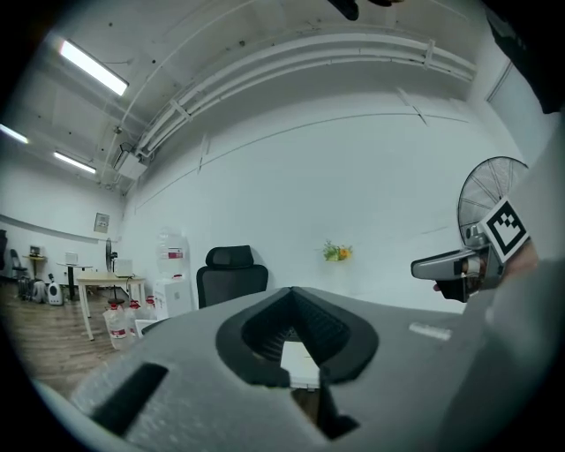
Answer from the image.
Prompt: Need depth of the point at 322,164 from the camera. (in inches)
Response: 36.3

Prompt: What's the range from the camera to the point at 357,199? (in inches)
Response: 31.8

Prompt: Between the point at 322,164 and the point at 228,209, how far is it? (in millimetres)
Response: 860

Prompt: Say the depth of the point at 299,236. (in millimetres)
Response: 881

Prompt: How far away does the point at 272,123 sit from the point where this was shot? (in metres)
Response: 1.177

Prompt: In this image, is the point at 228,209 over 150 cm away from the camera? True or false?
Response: false

